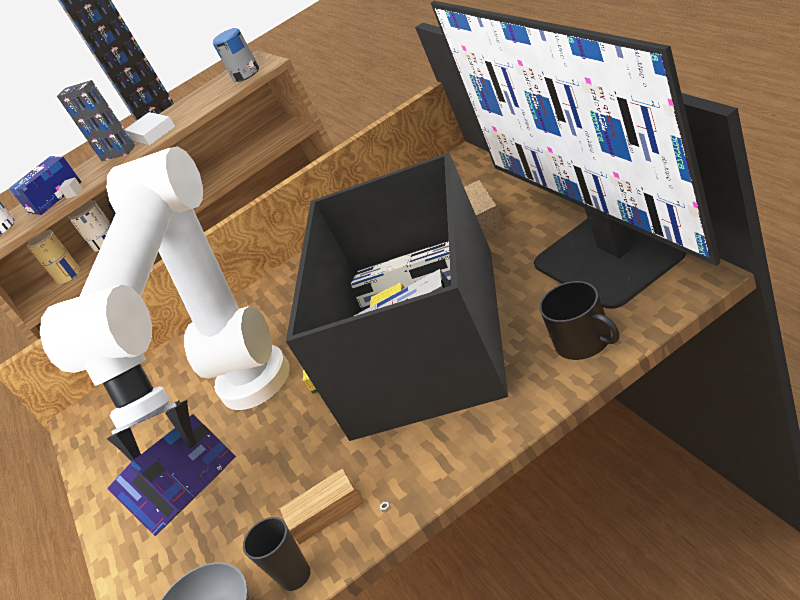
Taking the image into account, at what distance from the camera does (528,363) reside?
4.452 feet

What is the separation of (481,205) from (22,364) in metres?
0.932

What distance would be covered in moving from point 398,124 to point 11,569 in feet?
5.706

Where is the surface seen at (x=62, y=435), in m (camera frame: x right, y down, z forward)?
(-0.654, 0.262, 1.715)

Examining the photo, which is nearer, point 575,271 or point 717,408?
point 575,271

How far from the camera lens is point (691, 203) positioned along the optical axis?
1.156 m

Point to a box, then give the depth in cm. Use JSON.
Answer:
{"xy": [170, 475], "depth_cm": 123.5}

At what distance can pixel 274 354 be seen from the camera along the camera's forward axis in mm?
1578

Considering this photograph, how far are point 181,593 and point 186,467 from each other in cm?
17.4

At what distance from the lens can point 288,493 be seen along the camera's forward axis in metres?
1.348

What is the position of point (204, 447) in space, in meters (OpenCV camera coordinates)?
(-0.294, 0.221, 1.329)

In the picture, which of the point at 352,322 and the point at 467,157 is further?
the point at 467,157

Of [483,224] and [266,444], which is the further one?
[483,224]

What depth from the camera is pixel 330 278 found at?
1504 millimetres

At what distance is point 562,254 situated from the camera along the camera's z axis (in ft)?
4.963

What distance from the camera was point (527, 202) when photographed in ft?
5.559

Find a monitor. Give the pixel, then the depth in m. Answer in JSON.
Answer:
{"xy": [588, 142], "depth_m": 1.283}

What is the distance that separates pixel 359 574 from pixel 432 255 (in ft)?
1.856

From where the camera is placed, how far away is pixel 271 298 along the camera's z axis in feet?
5.890
